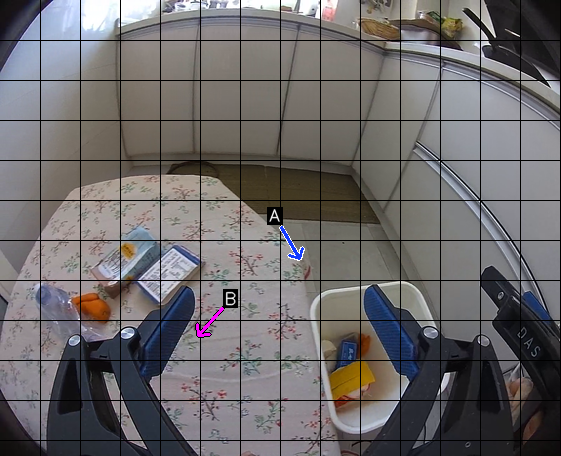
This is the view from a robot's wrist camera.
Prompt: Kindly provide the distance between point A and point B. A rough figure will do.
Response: roughly 21 cm

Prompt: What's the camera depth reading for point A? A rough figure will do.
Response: roughly 37 cm

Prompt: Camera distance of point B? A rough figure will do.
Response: roughly 24 cm

